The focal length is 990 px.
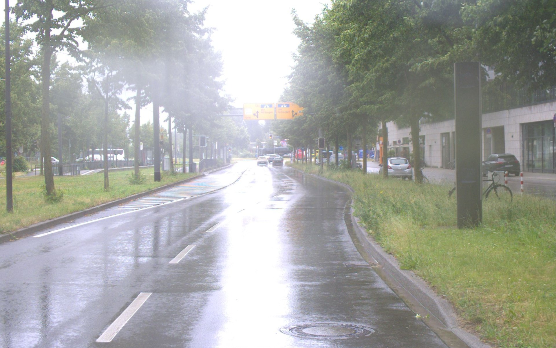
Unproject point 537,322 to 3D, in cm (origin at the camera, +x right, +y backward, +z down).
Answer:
(217, -822, 125)

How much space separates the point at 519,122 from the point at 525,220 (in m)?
59.8

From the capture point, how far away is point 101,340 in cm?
814

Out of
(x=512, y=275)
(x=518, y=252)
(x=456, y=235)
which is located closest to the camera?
(x=512, y=275)

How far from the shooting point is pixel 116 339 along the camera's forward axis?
814 cm

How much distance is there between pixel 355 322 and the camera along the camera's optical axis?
8895 mm

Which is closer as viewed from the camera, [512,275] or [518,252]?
[512,275]

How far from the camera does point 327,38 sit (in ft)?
157

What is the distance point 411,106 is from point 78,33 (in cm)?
1687

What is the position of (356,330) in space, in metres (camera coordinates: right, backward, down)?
(0.70, -8.67, 1.39)

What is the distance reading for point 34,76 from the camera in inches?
2575

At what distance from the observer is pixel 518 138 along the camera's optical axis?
75192 mm

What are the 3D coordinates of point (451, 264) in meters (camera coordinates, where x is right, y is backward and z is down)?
(2.12, -12.00, 1.13)

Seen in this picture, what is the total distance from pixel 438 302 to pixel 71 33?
65.0 feet

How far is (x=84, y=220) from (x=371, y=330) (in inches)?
583

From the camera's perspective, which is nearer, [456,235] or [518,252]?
[518,252]

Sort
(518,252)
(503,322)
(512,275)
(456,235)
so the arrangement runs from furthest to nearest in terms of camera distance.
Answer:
(456,235) → (518,252) → (512,275) → (503,322)

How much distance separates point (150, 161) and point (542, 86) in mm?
29240

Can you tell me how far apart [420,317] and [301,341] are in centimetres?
179

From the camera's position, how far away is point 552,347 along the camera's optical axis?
7.39 meters

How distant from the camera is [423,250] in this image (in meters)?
13.6

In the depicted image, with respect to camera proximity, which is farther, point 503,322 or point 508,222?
point 508,222

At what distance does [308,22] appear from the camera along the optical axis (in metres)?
47.7
